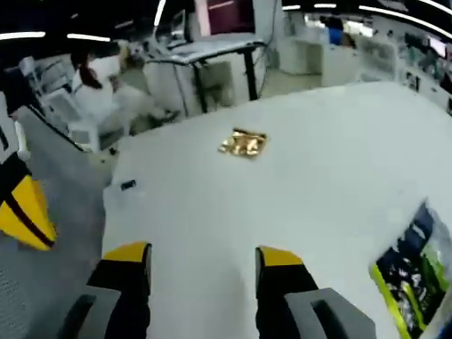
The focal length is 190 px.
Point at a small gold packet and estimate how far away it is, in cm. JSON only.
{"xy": [242, 144], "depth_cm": 28.3}
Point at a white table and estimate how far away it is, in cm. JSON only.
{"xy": [322, 178], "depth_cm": 19.6}
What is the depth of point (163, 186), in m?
0.243
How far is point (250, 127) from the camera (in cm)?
32.0
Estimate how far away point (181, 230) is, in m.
0.185
